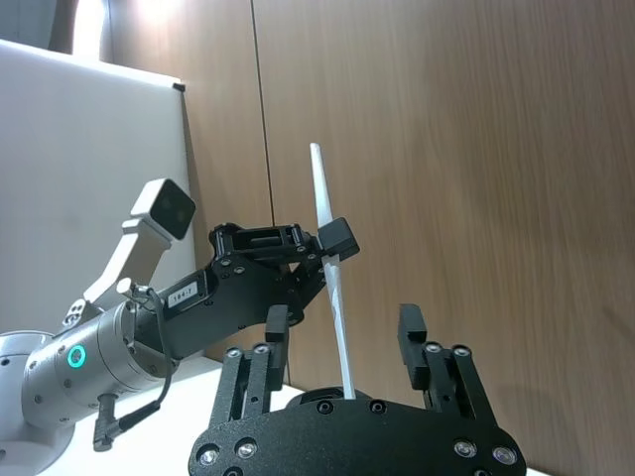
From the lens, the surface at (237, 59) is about 68.5 cm away.
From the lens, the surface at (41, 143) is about 66.3 cm away.
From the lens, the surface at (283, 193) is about 63.2 cm away.
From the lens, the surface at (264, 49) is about 62.6 cm away.
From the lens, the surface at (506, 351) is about 38.7 cm away.
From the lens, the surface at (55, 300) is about 66.5 cm away.
